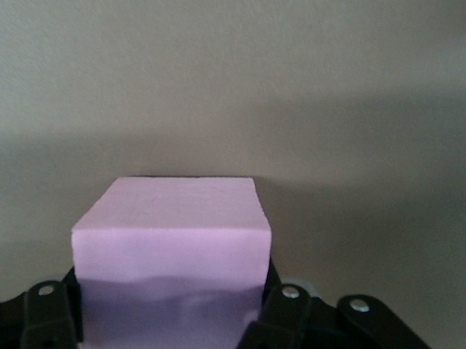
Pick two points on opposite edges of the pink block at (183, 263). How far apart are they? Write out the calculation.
Actual size ≈ 6.4 cm
Edge pixels: (74, 263), (268, 263)
Size in the image = 268 − 74 = 194 px
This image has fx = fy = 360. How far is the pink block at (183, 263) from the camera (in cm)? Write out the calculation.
Distance = focal length × actual size ÷ size in the image = 360 × 6.4 ÷ 194 = 11.9 cm
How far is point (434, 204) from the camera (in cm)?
17.5
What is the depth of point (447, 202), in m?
0.17
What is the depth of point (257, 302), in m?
0.12
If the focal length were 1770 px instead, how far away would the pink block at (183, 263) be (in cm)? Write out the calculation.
Distance = focal length × actual size ÷ size in the image = 1770 × 6.4 ÷ 194 = 58.4 cm
